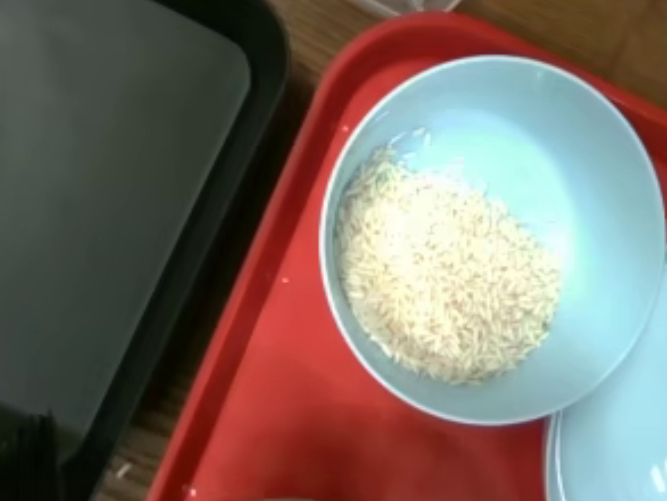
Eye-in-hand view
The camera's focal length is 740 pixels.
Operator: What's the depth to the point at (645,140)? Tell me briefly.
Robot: Approximately 28.7 centimetres.
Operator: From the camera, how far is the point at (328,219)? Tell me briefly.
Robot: Maybe 23.7 centimetres.
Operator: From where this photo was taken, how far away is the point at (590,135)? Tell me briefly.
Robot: Around 25.2 centimetres.
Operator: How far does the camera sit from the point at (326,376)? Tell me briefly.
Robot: 27.9 centimetres or so.
